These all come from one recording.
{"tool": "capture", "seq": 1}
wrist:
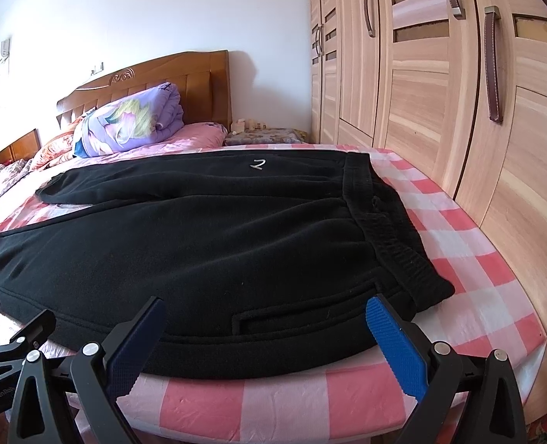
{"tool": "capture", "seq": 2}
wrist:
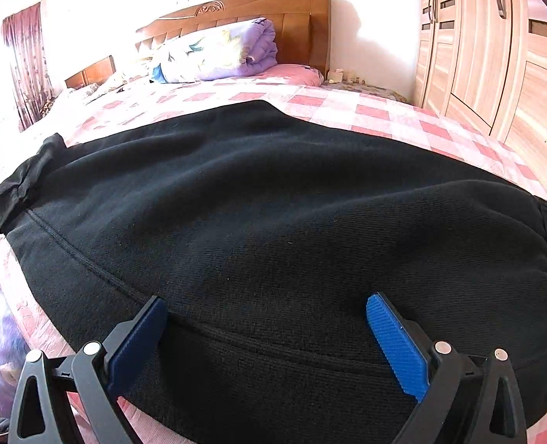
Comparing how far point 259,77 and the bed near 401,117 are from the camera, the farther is point 259,77.
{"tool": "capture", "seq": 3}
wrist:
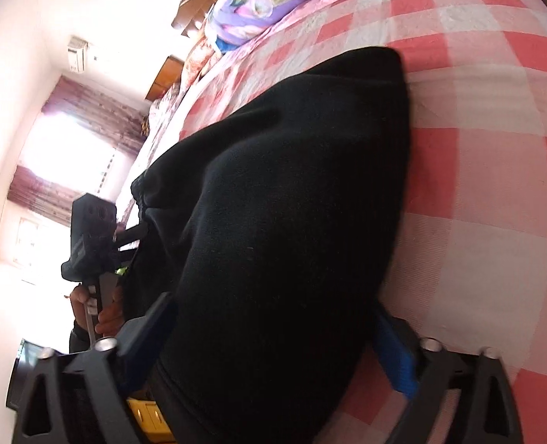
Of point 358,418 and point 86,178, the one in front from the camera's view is point 358,418.
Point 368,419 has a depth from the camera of 3.3 inches.
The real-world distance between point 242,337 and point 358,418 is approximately 3.1 inches.
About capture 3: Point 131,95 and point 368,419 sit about 175.4 inches from each other.
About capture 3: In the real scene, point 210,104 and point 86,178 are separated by 156.7 inches, point to point.
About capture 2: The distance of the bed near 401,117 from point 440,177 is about 8.9 inches.
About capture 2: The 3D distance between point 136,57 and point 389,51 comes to 69.7 inches.
